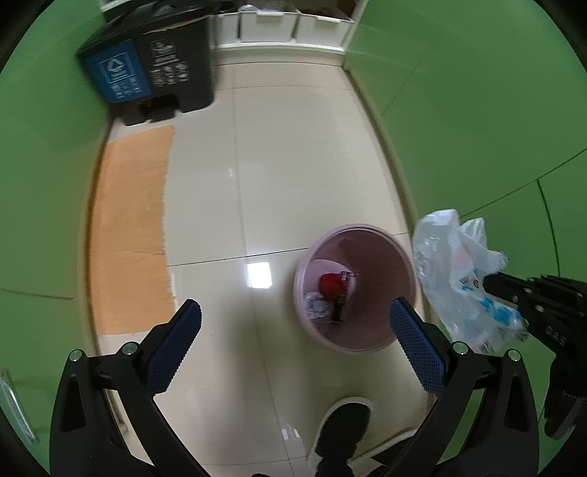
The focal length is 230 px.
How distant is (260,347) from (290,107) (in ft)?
2.339

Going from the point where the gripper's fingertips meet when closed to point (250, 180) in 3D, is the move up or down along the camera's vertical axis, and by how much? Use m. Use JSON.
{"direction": "up", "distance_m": 0.185}

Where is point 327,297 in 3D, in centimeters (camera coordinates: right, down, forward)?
(8.0, 13.7, 49.8)

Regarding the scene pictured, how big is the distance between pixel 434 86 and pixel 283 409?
2.857ft

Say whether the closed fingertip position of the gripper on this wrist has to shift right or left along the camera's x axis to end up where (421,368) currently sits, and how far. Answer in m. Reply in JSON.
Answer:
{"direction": "right", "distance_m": 0.053}

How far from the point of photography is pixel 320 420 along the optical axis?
0.442 metres

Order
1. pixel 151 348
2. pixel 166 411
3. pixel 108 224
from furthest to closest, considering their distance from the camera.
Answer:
pixel 108 224
pixel 166 411
pixel 151 348

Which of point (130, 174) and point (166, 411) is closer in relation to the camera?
point (166, 411)

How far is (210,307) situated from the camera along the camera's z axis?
481 mm

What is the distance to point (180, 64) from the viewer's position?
0.416 metres

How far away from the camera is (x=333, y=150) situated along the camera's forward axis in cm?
63.7

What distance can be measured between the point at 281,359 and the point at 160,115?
819 millimetres

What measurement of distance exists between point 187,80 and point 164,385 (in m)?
0.712

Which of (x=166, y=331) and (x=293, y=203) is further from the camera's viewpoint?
(x=293, y=203)

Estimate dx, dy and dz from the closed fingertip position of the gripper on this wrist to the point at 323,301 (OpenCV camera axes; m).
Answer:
(0.071, 0.112, 0.370)

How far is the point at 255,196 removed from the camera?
1.846 ft

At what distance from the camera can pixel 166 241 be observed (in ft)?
1.640

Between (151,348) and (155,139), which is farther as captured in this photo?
(155,139)

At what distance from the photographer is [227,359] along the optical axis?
45.6 cm

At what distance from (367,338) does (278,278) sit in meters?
0.247

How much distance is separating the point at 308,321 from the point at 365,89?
794mm

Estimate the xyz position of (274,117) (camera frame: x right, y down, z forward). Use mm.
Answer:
(-57, -378, 638)

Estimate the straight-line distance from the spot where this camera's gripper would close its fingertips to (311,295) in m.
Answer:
0.381

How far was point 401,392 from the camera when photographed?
48.5cm

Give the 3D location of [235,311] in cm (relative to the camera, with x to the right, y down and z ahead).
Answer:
(-13.2, 17.0, 48.8)

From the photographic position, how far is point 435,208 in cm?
48.0

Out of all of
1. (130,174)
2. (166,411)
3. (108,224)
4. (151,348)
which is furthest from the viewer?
(130,174)
